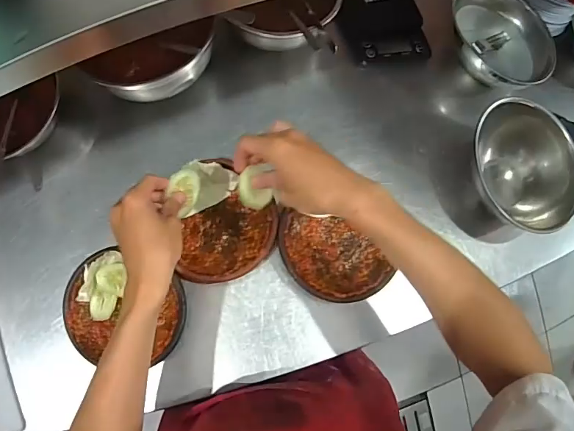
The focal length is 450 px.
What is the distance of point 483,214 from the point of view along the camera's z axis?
0.706 meters

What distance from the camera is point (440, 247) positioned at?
0.397m

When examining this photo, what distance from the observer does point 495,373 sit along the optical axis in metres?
0.375

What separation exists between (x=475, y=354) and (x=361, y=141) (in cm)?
38.9

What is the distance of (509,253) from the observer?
65.4 centimetres

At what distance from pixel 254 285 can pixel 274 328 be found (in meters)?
0.065

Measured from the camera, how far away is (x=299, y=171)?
0.412 meters

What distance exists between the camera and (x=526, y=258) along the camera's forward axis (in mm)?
651

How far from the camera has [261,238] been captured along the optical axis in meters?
0.605

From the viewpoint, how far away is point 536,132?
0.607 meters

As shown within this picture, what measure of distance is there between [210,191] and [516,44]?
607 mm

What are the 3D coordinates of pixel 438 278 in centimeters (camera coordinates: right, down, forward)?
(13.5, 5.3, 37.9)

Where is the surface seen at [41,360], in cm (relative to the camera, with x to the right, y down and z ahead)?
(-35.2, 21.4, 56.5)

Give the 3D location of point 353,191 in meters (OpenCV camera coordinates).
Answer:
(0.062, -0.022, 0.411)

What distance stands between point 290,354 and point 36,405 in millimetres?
384

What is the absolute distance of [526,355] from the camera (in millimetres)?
366
